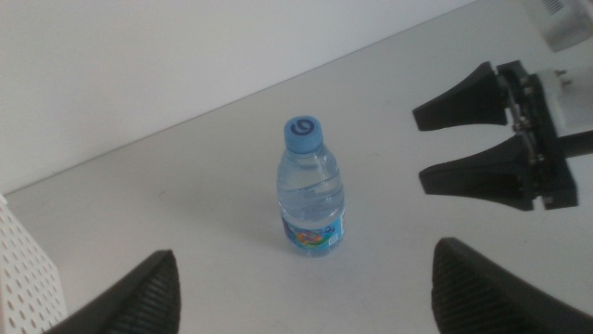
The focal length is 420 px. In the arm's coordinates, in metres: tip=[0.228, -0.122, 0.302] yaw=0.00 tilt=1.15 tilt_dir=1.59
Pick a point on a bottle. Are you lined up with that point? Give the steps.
Bottle: pixel (309, 189)
Where the gripper would land, going straight down: below the picture
Gap right in the picture ≈ -0.002 m
Gap up in the picture ≈ 0.183 m
Picture right, in the arm's axes = (cos(yaw), sin(yaw)) = (cos(0.00), sin(0.00)) = (1.000, 0.000)
Picture up, in the arm's axes = (-sin(yaw), cos(yaw)) = (0.000, 1.000)
Move = gap right · picture right + gap up · picture up = -0.002 · (1.000, 0.000) + 0.183 · (0.000, 1.000) = (-0.002, 0.183) m
New position = tip + move = (0.228, -0.122) + (-0.002, 0.183) = (0.226, 0.061) m
Length of the move = √((-0.002)² + 0.183²) = 0.183 m
Lined up (within 0.02 m)? 0.183 ≥ 0.02, so no
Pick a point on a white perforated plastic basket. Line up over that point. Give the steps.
White perforated plastic basket: pixel (33, 305)
Where the gripper would land, going straight down: below the picture
Gap right in the picture ≈ -0.246 m
Gap up in the picture ≈ 0.114 m
Picture right, in the arm's axes = (cos(yaw), sin(yaw)) = (cos(0.00), sin(0.00)) = (1.000, 0.000)
Picture up, in the arm's axes = (-sin(yaw), cos(yaw)) = (0.000, 1.000)
Move = gap right · picture right + gap up · picture up = -0.246 · (1.000, 0.000) + 0.114 · (0.000, 1.000) = (-0.246, 0.114) m
New position = tip + move = (0.228, -0.122) + (-0.246, 0.114) = (-0.018, -0.008) m
Length of the move = √((-0.246)² + 0.114²) = 0.271 m
Lined up before moving (within 0.02 m)? 0.271 ≥ 0.02, so no
